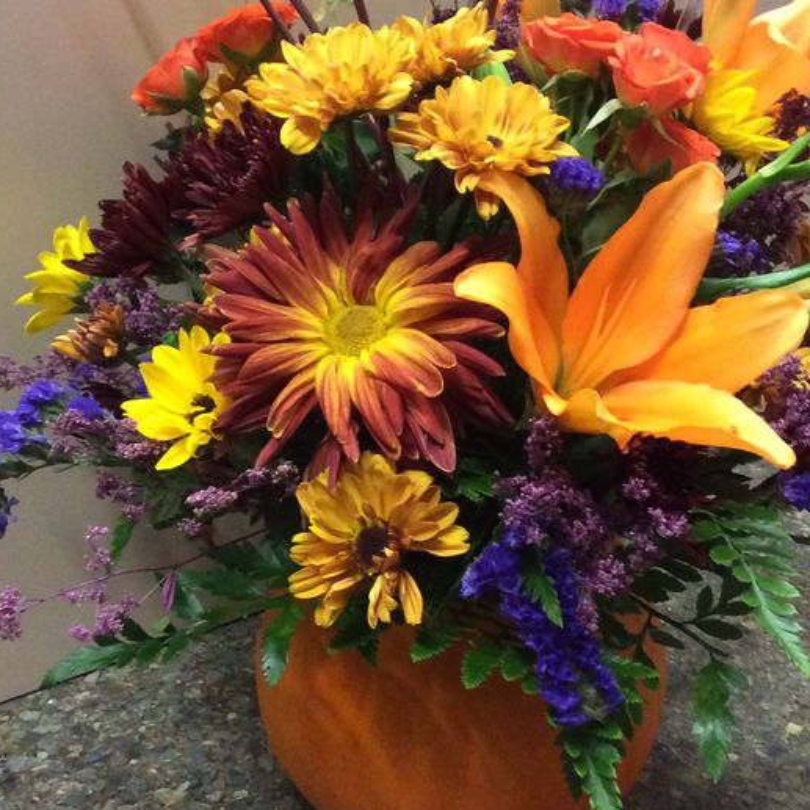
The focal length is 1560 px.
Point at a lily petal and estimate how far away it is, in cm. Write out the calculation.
Pixel: (641, 279)
Endpoints: (569, 392), (715, 166)
Apparent size = √((715 - 569)² + (392 - 166)²) = 269 px
Physical size ≈ 9.6 cm
Distance from the camera = focal length · physical size / apparent size = 1560 · 9.6 / 269 = 55.7 cm
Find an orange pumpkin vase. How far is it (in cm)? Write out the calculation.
Pixel: (428, 752)
Endpoints: (259, 702), (625, 790)
Apparent size = √((625 - 259)² + (790 - 702)²) = 376 px
Physical size ≈ 15.4 cm
Distance from the camera = focal length · physical size / apparent size = 1560 · 15.4 / 376 = 63.9 cm
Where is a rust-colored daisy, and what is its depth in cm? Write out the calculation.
Pixel: (348, 336)
Endpoints: (207, 260), (508, 417)
Apparent size = √((508 - 207)² + (417 - 260)²) = 339 px
Physical size ≈ 11.9 cm
Distance from the camera = focal length · physical size / apparent size = 1560 · 11.9 / 339 = 54.8 cm
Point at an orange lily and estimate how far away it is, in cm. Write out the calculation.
Pixel: (640, 321)
Endpoints: (489, 184), (793, 453)
Apparent size = √((793 - 489)² + (453 - 184)²) = 406 px
Physical size ≈ 14.3 cm
Distance from the camera = focal length · physical size / apparent size = 1560 · 14.3 / 406 = 54.9 cm
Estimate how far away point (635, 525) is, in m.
0.55
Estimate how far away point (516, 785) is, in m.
0.63
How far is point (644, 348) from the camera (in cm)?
55.3
